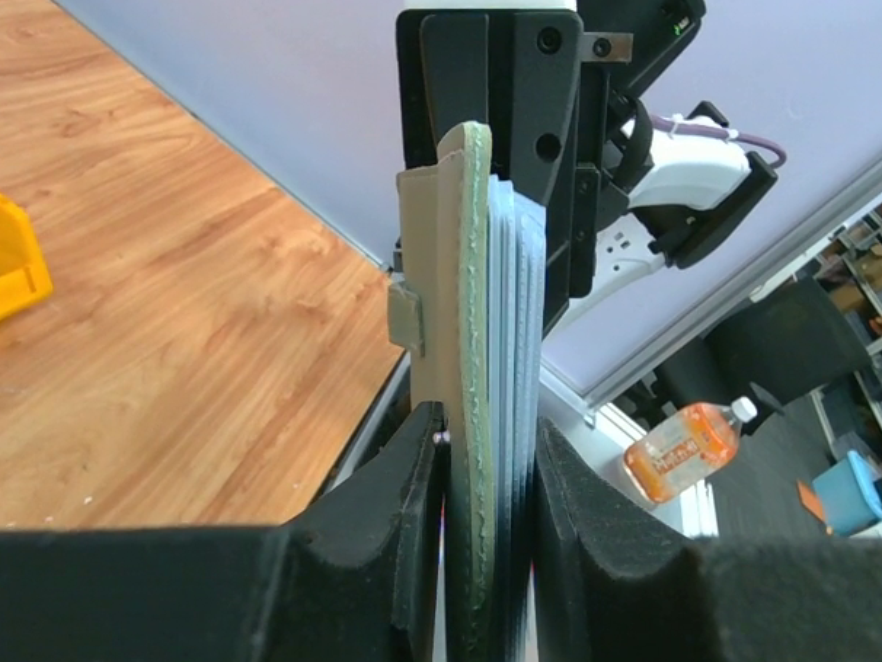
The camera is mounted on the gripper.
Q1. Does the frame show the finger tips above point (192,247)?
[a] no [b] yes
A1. a

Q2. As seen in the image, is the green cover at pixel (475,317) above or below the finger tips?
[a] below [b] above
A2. b

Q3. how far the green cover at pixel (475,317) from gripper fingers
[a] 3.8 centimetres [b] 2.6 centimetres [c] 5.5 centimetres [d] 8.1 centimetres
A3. c

